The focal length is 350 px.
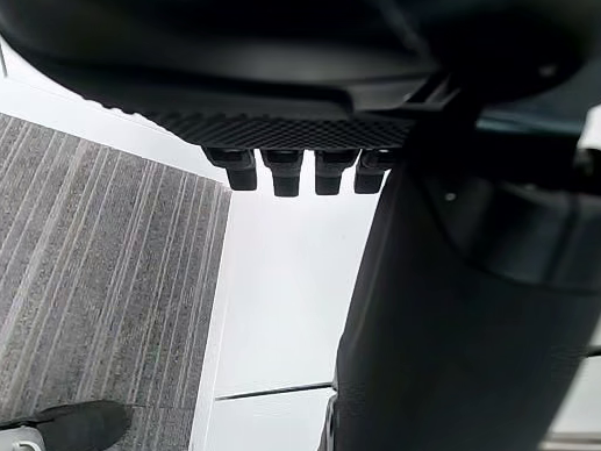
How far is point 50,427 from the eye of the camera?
0.41 meters

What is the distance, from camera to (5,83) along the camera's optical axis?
0.55 m

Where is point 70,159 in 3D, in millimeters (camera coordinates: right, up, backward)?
(-400, 114, -613)

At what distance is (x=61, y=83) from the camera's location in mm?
57

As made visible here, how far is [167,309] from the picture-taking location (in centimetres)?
58.5

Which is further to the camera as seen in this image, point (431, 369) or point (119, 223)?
point (119, 223)

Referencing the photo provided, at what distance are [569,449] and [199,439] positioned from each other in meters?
0.50

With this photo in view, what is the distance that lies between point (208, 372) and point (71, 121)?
1.602 feet

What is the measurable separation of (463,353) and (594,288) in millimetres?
19

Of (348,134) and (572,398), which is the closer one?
(348,134)

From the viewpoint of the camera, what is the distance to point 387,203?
0.199 feet

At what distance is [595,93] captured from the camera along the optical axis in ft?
0.16

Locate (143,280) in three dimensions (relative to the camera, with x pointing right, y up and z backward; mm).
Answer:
(-264, -93, -587)

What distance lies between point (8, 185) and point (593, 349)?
713 millimetres

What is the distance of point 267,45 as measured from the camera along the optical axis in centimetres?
4.8

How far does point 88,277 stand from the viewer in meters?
0.55

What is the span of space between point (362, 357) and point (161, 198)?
66.6 centimetres

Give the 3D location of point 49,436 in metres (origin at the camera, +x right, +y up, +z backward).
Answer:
(-0.289, -0.243, -0.399)

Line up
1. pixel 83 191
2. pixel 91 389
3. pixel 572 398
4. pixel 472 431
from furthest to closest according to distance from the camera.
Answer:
1. pixel 83 191
2. pixel 91 389
3. pixel 572 398
4. pixel 472 431

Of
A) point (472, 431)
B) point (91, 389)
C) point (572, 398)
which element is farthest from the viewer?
point (91, 389)

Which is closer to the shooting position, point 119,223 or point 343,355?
point 343,355

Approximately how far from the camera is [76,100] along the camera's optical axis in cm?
57.5

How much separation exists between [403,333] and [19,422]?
0.58 metres
